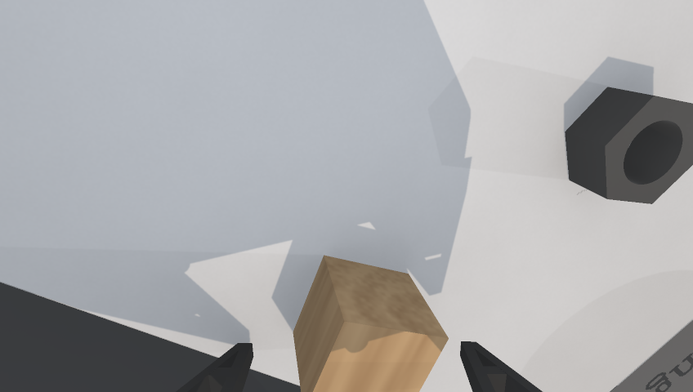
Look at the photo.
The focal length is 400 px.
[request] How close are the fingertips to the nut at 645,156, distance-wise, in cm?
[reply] 9.3 cm
